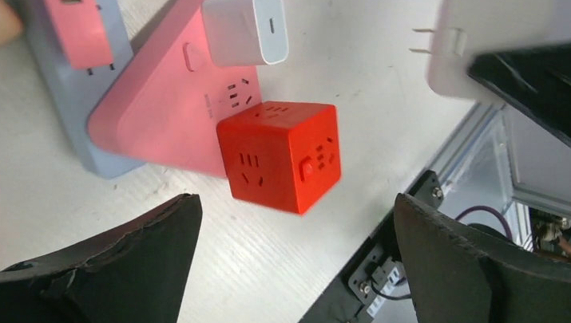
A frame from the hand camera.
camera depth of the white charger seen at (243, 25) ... 0.198 metres
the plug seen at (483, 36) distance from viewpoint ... 0.190 metres
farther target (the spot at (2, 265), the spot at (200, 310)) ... the spot at (200, 310)
